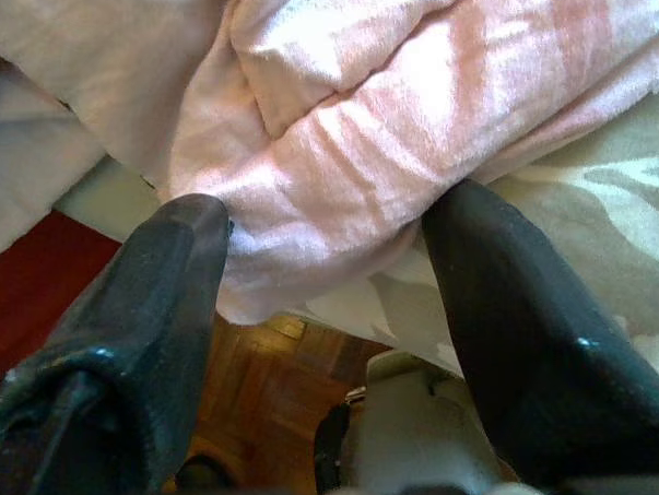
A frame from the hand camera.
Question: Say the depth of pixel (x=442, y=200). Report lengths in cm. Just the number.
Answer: 9

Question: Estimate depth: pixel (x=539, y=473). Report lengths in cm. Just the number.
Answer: 6

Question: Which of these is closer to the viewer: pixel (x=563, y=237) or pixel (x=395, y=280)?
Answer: pixel (x=563, y=237)

